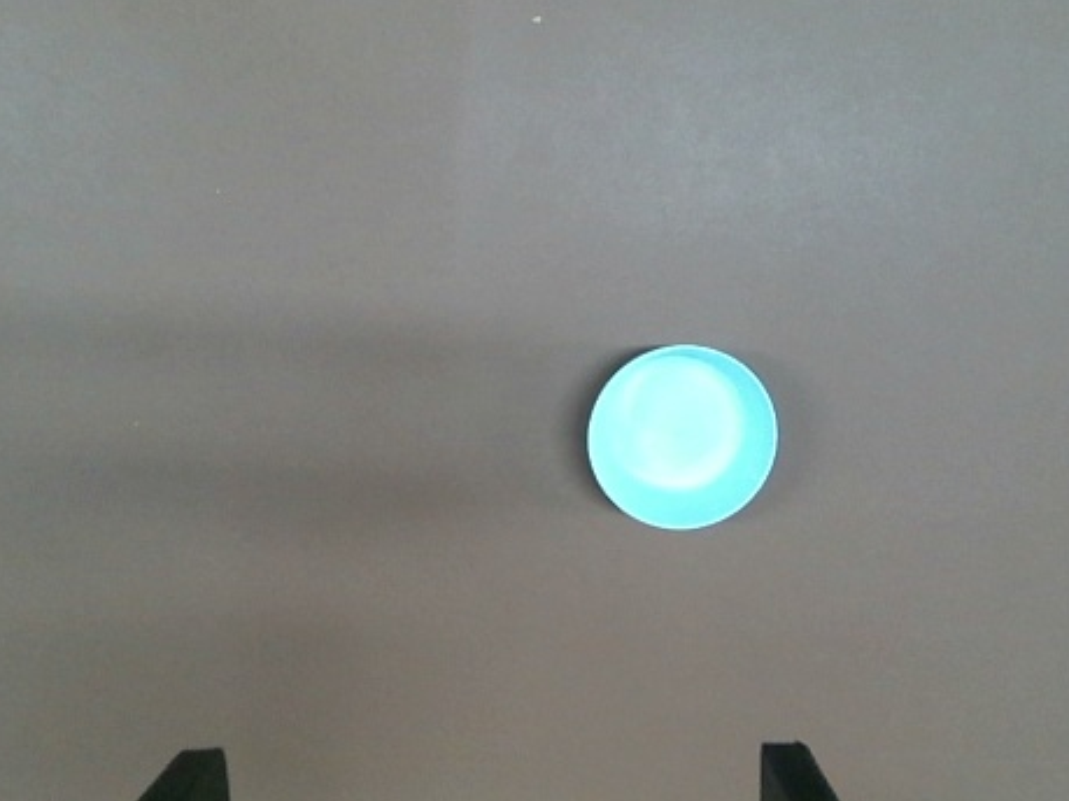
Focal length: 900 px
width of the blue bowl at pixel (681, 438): 12 centimetres
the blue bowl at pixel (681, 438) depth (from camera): 60 centimetres
